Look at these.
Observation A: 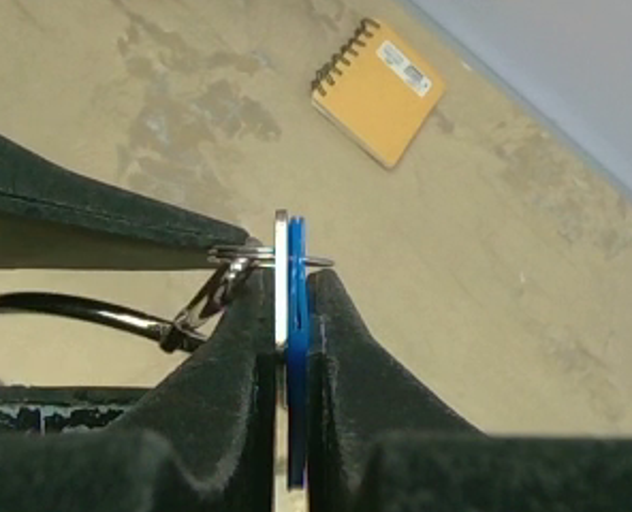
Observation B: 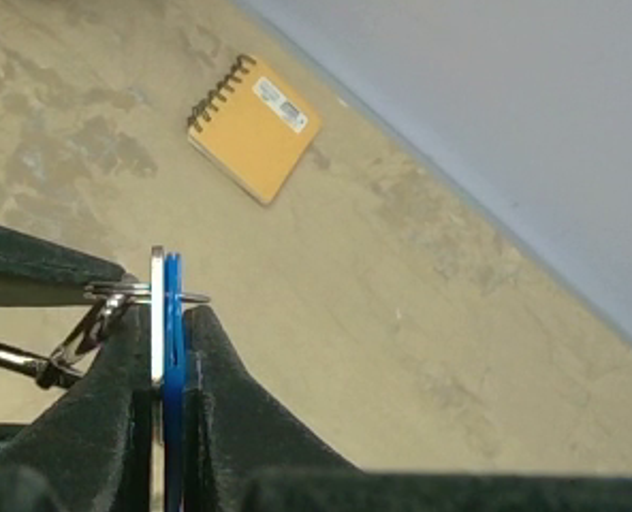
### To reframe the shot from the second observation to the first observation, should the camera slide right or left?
left

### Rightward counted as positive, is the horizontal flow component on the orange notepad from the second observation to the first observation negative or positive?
positive

